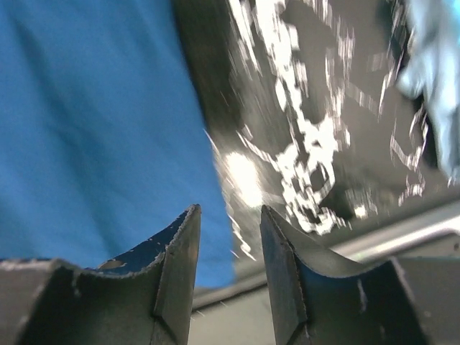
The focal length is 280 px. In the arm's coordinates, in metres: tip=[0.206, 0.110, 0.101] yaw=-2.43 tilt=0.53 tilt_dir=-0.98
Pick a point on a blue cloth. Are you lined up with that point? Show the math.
Blue cloth: at (106, 154)
Going straight down, the gripper lands at: (222, 160)
Gap right in the image ≈ -0.092 m
Gap up in the image ≈ 0.011 m
Image right, in the arm's axes = (cos(yaw), sin(yaw)) = (cos(-2.43), sin(-2.43)) = (-0.757, -0.653)
Image up, in the arm's axes = (-sin(yaw), cos(yaw)) = (0.653, -0.757)
Move = gap right × image right + gap up × image up = -0.092 × (-0.757, -0.653) + 0.011 × (0.653, -0.757) = (0.077, 0.052) m
Goal = tip + move = (0.206, 0.110) + (0.077, 0.052) = (0.283, 0.162) m
Distance to move = √(0.077² + 0.052²) = 0.093 m
Lined up (within 0.02 m)? 0.093 ≥ 0.02, so no
